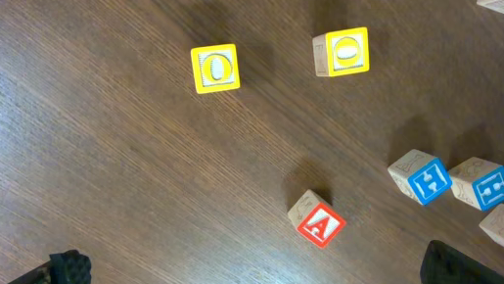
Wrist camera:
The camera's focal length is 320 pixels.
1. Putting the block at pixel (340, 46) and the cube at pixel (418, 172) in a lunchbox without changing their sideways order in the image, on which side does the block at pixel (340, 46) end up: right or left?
left
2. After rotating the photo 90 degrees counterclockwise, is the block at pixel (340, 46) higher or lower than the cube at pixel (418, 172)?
lower
